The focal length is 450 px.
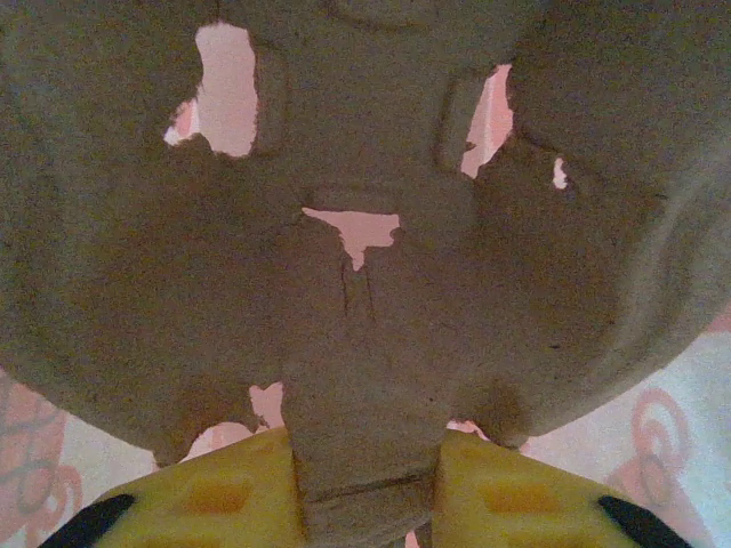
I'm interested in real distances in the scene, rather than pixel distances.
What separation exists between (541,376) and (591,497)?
0.109ft

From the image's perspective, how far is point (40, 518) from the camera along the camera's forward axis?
0.222 metres

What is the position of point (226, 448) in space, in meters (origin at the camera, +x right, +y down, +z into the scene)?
(-0.025, 0.030, 0.080)

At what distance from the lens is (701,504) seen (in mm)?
255

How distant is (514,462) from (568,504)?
0.040ft

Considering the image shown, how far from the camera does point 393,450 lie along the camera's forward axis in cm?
8.7

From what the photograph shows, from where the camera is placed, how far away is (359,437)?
0.285 ft

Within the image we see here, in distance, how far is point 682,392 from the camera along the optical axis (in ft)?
0.746

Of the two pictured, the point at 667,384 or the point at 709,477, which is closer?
the point at 667,384

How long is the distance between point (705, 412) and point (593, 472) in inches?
2.56

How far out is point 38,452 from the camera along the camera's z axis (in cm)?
21.0

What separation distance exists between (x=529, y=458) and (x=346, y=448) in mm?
33

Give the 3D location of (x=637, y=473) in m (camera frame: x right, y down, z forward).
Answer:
(0.149, 0.107, 0.243)

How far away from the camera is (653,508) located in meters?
0.254

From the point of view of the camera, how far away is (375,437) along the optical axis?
0.087 meters

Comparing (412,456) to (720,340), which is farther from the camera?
(720,340)

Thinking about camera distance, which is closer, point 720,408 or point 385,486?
point 385,486
